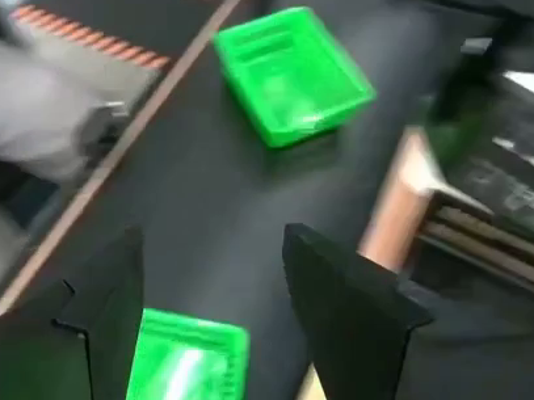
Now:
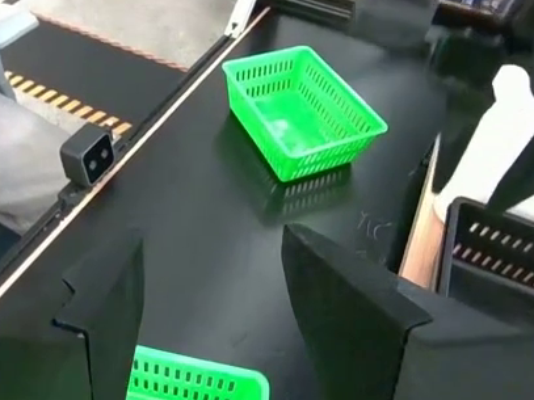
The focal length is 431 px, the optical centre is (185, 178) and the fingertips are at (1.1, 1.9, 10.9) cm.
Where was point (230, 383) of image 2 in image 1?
[220, 335]
